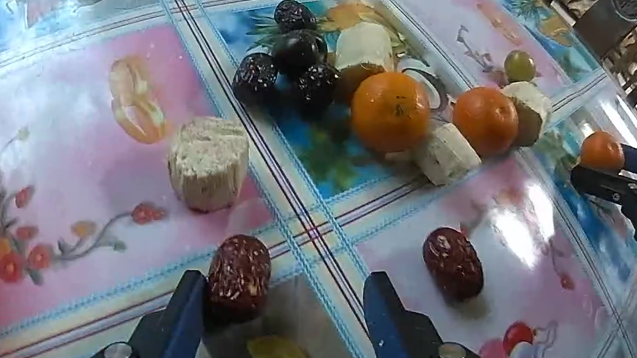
Ignore everything else; how wide is the wrinkled red date?
Answer: 1.9 centimetres
Please, the length of the wrinkled red date?
a: 0.7 centimetres
b: 1.4 centimetres
c: 0.3 centimetres
d: 2.9 centimetres
Answer: d: 2.9 centimetres
